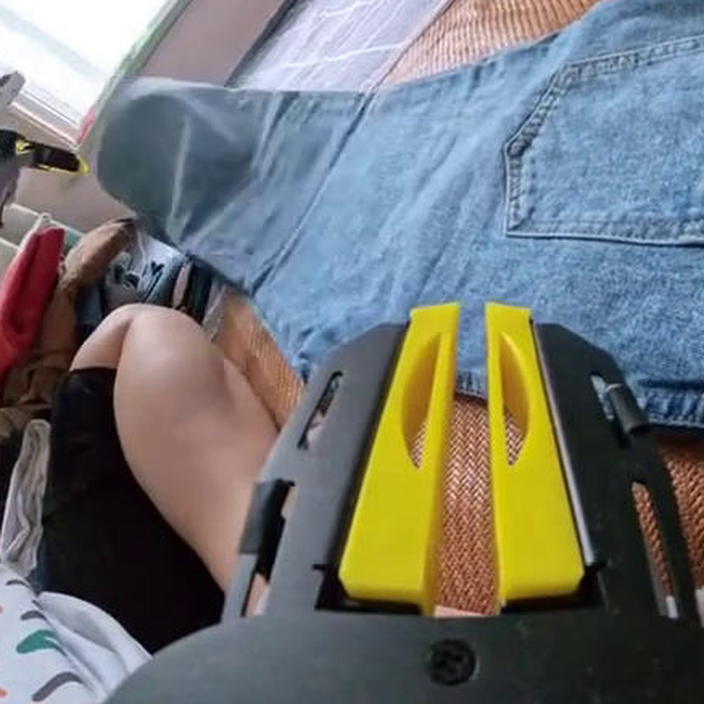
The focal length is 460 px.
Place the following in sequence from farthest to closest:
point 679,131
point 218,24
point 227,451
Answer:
point 218,24 > point 227,451 > point 679,131

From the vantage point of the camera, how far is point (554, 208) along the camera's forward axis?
243mm

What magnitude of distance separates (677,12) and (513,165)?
0.161 meters

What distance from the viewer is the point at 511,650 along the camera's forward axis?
0.046m

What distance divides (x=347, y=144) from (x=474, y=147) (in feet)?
0.873

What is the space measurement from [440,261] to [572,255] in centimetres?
10.9

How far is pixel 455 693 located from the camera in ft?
0.145

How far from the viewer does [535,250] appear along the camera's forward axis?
0.241 m

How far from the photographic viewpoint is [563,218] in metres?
0.233

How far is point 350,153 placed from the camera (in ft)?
1.734

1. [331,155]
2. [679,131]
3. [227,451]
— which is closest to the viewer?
[679,131]

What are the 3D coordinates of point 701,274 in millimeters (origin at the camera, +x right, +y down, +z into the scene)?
(148, -33, 153)

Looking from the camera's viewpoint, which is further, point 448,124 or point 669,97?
point 448,124

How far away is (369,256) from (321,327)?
0.075m

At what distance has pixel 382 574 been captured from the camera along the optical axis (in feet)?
0.211

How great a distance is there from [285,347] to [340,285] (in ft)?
0.254

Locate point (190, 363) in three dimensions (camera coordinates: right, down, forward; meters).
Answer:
(-0.158, 0.012, 0.445)

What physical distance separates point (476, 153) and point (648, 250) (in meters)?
0.181

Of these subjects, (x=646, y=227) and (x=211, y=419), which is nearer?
(x=646, y=227)

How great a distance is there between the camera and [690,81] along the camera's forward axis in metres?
0.182

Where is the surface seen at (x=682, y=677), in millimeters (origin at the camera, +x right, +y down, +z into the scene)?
(36, 41, 37)

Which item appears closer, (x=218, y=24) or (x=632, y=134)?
(x=632, y=134)

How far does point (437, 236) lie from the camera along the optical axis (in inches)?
12.65
